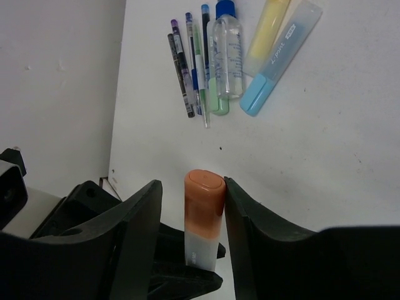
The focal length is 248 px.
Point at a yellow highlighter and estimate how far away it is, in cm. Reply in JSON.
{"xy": [269, 34], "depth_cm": 24.8}
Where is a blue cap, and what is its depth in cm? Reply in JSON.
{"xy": [226, 9], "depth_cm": 27.4}
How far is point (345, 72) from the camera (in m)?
0.21
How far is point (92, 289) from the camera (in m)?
0.06
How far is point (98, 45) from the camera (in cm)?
56.5
